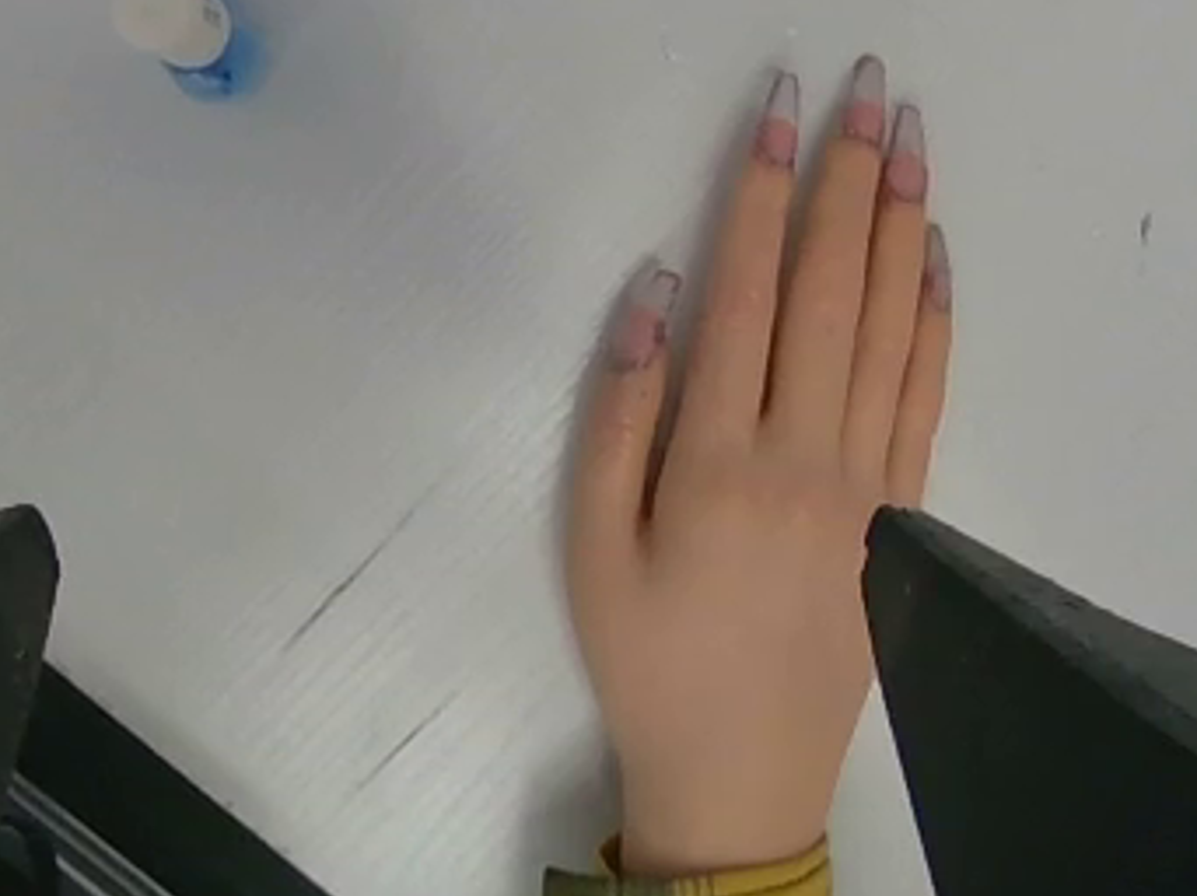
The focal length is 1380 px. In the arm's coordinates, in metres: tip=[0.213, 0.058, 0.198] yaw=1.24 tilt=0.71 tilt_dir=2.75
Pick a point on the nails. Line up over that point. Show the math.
Nails: at (855, 127)
Going straight down, the gripper lands at: (422, 304)
Offset right in the picture ~ 0.103 m
Offset up in the picture ~ 0.043 m
Picture right, in the arm's axes = (cos(yaw), sin(yaw)) = (cos(1.24), sin(1.24)) = (0.325, 0.946)
Picture up, in the arm's axes = (-sin(yaw), cos(yaw)) = (-0.946, 0.325)
Move = offset right * picture right + offset up * picture up = 0.103 * (0.325, 0.946) + 0.043 * (-0.946, 0.325) = (-0.007, 0.111) m
New position = tip + move = (0.213, 0.058) + (-0.007, 0.111) = (0.206, 0.169) m
Distance to move = sqrt((-0.007)**2 + 0.111**2) = 0.111 m
Lined up already (within 0.02 m)? 0.111 >= 0.02, so no
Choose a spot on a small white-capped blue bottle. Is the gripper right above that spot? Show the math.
Small white-capped blue bottle: at (176, 26)
Going straight down, the gripper lands at: (422, 304)
Offset right in the picture ~ -0.048 m
Offset up in the picture ~ 0.062 m
Picture right, in the arm's axes = (cos(yaw), sin(yaw)) = (cos(1.24), sin(1.24)) = (0.325, 0.946)
Picture up, in the arm's axes = (-sin(yaw), cos(yaw)) = (-0.946, 0.325)
Move = offset right * picture right + offset up * picture up = -0.048 * (0.325, 0.946) + 0.062 * (-0.946, 0.325) = (-0.074, -0.025) m
New position = tip + move = (0.213, 0.058) + (-0.074, -0.025) = (0.139, 0.033) m
Distance to move = sqrt((-0.074)**2 + (-0.025)**2) = 0.078 m
Lined up (within 0.02 m)? 0.078 >= 0.02, so no
